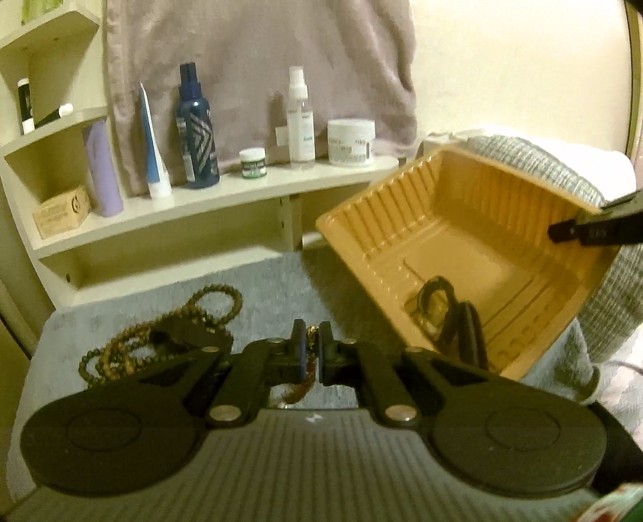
What's the depth of the spot at pixel x=213, y=170 in this frame? Reply in plain English. Answer: 322 mm from the camera.
what depth is the spot at pixel x=353, y=203 at
Reply in plain English. Answer: The camera is 335 mm from the spot at pixel x=353, y=203.
The spot at pixel x=248, y=249 and the spot at pixel x=426, y=297: which of them is farther from the lens? Reply in plain English. Answer: That's the spot at pixel x=248, y=249.
Tell me how far into the scene the spot at pixel x=332, y=370 sits, measured from the camera. Reply in plain English. Answer: Roughly 94 mm.
